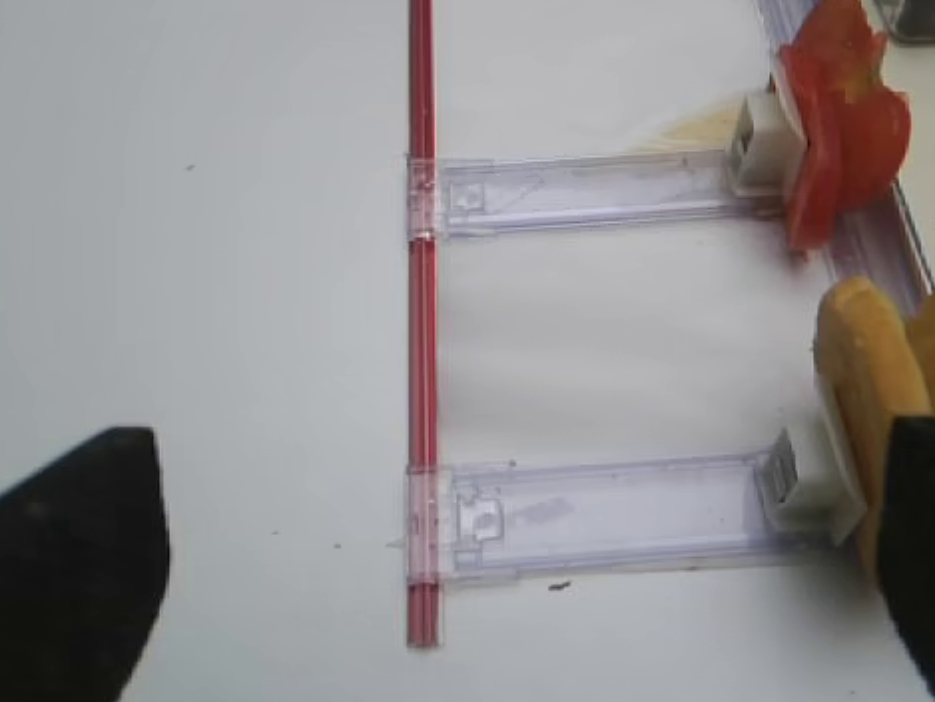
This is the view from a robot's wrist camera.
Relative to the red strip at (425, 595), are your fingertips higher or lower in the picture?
higher
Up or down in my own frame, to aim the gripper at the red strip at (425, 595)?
down
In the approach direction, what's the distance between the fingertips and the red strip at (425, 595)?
157 millimetres
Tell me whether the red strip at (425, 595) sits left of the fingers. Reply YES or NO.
YES
